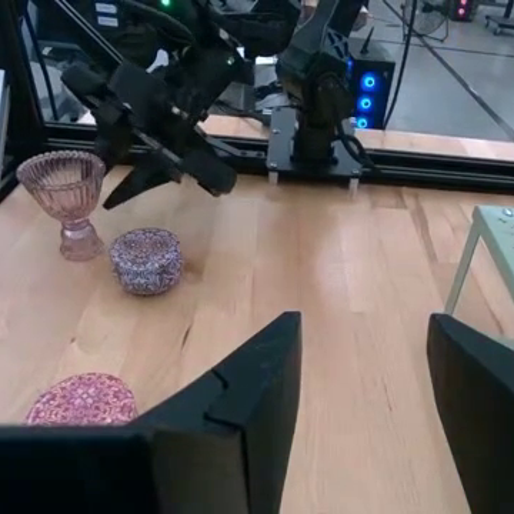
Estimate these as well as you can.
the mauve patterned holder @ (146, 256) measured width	5.6 cm
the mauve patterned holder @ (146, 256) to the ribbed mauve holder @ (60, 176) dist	11.0 cm
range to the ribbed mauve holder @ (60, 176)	41.6 cm
